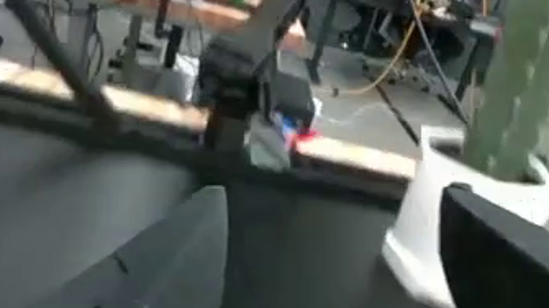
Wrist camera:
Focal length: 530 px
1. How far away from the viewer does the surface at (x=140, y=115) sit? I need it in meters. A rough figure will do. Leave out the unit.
0.68
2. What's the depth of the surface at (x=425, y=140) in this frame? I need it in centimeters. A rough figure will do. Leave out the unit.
52
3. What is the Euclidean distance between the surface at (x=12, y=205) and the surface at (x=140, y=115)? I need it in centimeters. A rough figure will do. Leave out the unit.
23
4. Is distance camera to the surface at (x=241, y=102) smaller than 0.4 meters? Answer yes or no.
no
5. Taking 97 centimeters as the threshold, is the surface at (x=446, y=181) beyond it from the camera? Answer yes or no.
no
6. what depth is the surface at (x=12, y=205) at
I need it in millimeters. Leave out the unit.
482
